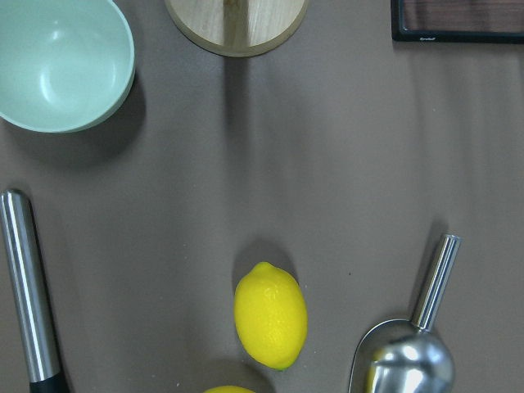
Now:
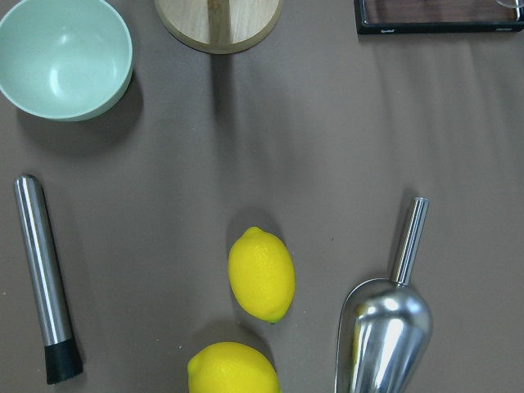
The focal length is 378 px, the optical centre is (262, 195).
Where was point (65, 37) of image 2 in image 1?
[57, 32]
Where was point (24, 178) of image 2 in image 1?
[9, 194]
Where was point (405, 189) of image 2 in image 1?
[434, 221]
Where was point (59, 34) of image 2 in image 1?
[51, 28]
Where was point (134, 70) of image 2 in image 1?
[137, 73]
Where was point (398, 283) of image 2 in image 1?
[419, 329]
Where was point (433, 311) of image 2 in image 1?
[455, 357]
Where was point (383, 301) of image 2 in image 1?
[402, 348]
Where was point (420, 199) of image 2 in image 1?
[451, 237]
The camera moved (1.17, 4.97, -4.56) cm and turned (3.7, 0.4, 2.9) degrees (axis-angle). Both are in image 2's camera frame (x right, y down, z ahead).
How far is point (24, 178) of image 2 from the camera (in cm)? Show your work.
Same point in image 1: (9, 194)
Lens distortion: small
With the camera's turn undone = (9, 194) rotated by (-3.7, -0.4, -2.9) degrees = (5, 231)
Shift in y = 231 − 178 = 53 px
Pixels from centre = 231 − 195 = 36 px
Depth = (focal length × move down − pixels from centre × move ahead) ÷ shift = (378 × 4.97 − 36 × (-4.56)) ÷ 53 = (1878.66 − (-164.16)) ÷ 53 = 2042.82 ÷ 53 = 38.5 cm
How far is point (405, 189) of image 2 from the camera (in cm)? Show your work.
Same point in image 1: (434, 221)
Lens distortion: small
With the camera's turn undone = (434, 221) rotated by (-3.7, -0.4, -2.9) degrees = (434, 237)
Shift in y = 237 − 189 = 48 px
Pixels from centre = 237 − 195 = 42 px
Depth = (focal length × move down − pixels from centre × move ahead) ÷ shift = (378 × 4.97 − 42 × (-4.56)) ÷ 48 = (1878.66 − (-191.52)) ÷ 48 = 2070.18 ÷ 48 = 43.1 cm
